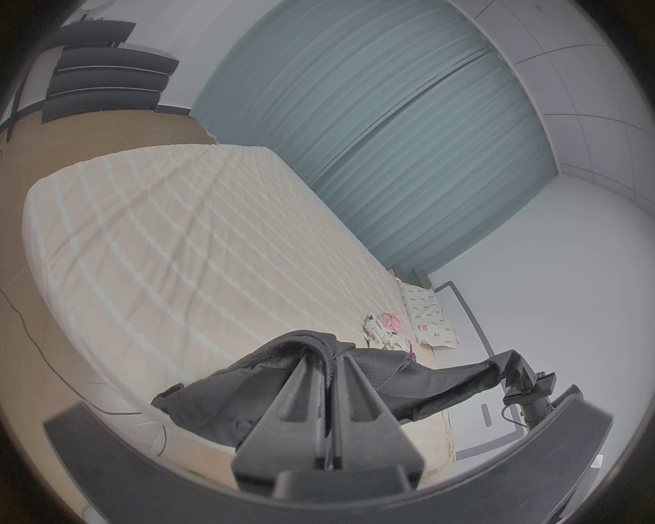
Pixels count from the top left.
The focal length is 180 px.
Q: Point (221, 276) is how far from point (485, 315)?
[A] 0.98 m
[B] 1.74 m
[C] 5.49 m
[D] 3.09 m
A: [B] 1.74 m
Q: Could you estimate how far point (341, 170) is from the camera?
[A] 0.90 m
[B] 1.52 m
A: [B] 1.52 m
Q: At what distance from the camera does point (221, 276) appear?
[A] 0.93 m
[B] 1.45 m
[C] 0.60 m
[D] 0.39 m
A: [D] 0.39 m
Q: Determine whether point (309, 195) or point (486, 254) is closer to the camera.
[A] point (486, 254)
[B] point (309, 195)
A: [B] point (309, 195)
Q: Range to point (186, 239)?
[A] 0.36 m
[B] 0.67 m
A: [A] 0.36 m
